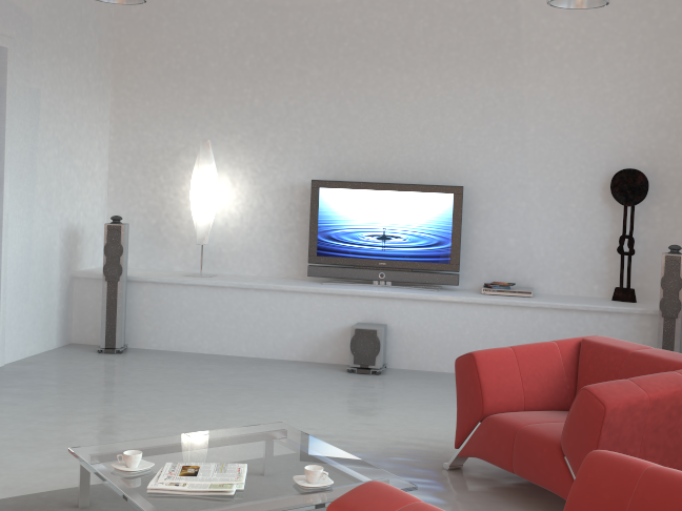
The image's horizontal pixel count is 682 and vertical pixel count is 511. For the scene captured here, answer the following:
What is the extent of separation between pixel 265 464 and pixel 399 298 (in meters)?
3.82

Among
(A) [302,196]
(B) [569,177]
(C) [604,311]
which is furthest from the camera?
(A) [302,196]

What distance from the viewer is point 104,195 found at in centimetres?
898

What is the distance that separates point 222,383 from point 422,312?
1.81 m

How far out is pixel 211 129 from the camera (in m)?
8.77

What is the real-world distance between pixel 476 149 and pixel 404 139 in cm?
65

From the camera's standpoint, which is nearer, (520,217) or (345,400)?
(345,400)

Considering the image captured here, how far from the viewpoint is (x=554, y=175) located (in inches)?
320

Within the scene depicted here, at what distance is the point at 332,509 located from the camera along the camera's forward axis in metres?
2.65

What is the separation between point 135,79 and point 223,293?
2319mm

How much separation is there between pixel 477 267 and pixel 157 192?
122 inches

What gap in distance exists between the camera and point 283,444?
14.6 feet

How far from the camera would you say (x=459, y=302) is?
305 inches

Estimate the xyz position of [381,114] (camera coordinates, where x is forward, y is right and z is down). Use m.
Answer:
(8.42, 0.37, -1.28)

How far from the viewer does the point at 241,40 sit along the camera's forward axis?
8.65m

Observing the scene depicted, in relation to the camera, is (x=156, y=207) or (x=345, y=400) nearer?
(x=345, y=400)

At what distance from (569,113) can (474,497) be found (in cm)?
439

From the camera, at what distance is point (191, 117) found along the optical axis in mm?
8801

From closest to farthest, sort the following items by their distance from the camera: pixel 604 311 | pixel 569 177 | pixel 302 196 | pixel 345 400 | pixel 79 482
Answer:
pixel 79 482
pixel 345 400
pixel 604 311
pixel 569 177
pixel 302 196

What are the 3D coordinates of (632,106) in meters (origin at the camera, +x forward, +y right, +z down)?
(7.95, 2.52, -1.29)

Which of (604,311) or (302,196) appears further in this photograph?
(302,196)

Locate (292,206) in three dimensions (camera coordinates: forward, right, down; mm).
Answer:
(8648, -451, -454)

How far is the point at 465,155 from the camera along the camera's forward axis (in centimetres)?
828
